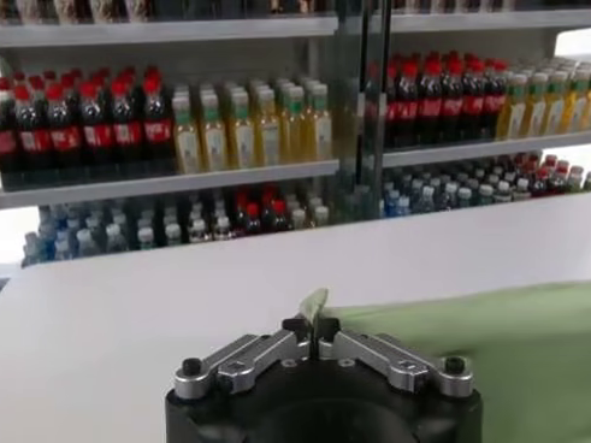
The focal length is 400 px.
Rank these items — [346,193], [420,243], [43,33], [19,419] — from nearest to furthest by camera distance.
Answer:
1. [19,419]
2. [420,243]
3. [43,33]
4. [346,193]

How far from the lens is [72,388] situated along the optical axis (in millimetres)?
340

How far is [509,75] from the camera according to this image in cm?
120.3

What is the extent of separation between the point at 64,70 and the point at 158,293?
1.002 meters

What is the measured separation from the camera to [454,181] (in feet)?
4.682

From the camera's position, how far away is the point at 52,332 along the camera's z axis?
403mm

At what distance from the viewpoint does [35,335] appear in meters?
0.400

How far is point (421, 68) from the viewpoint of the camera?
3.743ft

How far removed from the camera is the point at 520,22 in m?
1.103

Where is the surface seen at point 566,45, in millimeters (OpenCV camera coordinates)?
(1046, -681, 1536)

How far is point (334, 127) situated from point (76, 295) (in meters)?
0.813

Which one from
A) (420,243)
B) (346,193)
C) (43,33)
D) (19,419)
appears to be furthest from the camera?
(346,193)

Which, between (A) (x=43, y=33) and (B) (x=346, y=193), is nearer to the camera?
(A) (x=43, y=33)

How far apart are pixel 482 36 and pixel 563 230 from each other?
1111 mm

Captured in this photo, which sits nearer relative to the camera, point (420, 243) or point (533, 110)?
point (420, 243)

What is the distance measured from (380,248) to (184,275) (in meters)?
0.263

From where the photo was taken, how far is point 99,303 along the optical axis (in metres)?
0.444

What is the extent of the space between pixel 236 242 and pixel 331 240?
13.5 centimetres

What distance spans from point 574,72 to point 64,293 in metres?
1.488

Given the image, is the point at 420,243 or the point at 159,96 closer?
the point at 420,243

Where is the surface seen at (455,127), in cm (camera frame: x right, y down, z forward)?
(48.0, -28.3, 119.3)

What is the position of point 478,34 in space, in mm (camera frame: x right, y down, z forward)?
(651, -665, 1413)

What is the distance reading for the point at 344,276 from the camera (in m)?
0.487
